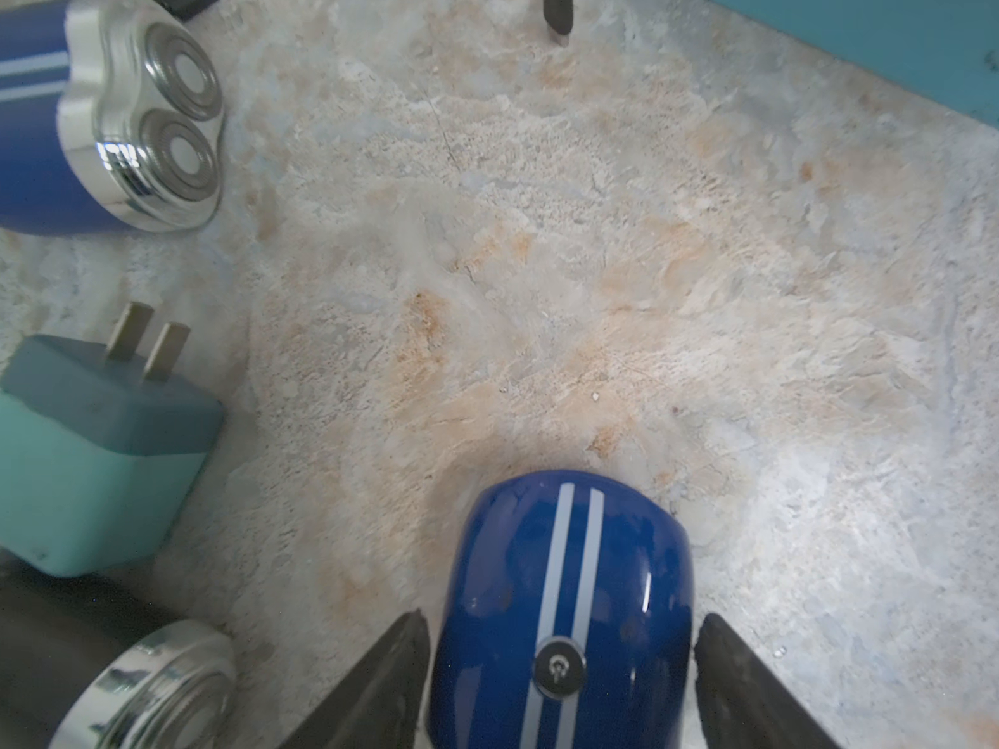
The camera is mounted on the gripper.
From the lens, the blue shaver at pixel (x=564, y=556) is about 8.4 centimeters away.
You point straight at the blue shaver at pixel (x=564, y=556) after moving 0.0 centimeters right and 2.3 centimeters up.
